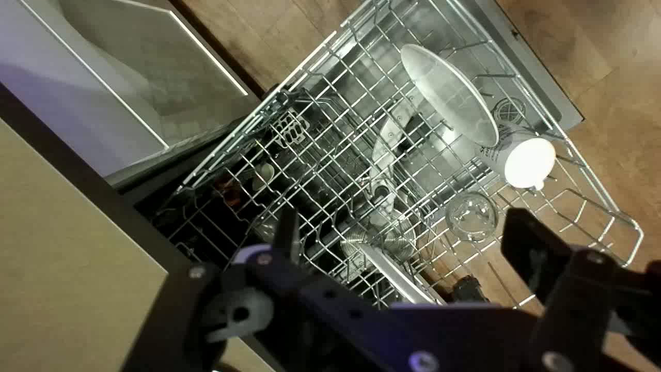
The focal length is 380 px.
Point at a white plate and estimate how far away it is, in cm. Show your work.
Position in the image: (446, 88)
Edge pixels: (408, 44), (495, 144)
Size in the image = √((495 − 408)² + (144 − 44)²) = 133 px
Physical size ≈ 18.7 cm
Distance = focal length × physical size / size in the image = 380 × 18.7 / 133 = 53.4 cm
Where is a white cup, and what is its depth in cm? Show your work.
Position in the image: (519, 158)
Edge pixels: (504, 176), (528, 130)
Size in the image = √((528 − 504)² + (176 − 130)²) = 52 px
Physical size ≈ 7.7 cm
Distance = focal length × physical size / size in the image = 380 × 7.7 / 52 = 56.3 cm
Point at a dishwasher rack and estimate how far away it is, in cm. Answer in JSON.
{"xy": [311, 135], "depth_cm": 72.4}
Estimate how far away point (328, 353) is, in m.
0.09
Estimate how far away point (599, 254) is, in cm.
11.7
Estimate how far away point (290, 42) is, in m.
1.20
